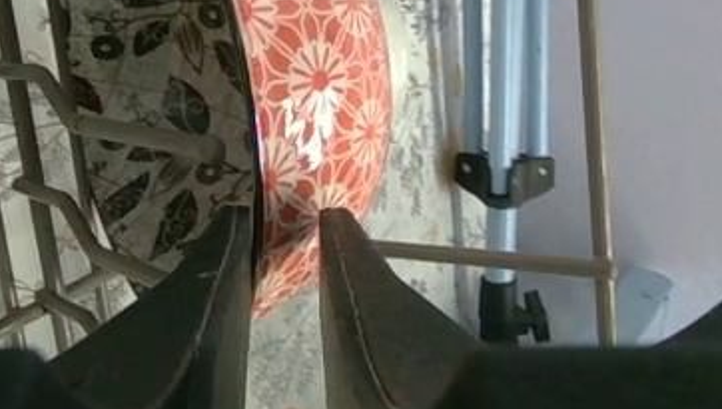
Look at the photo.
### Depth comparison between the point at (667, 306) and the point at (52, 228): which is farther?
The point at (667, 306) is deeper.

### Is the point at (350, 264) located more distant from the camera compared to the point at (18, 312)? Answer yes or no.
No.

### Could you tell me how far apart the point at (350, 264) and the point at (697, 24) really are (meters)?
Close to 0.614 m.

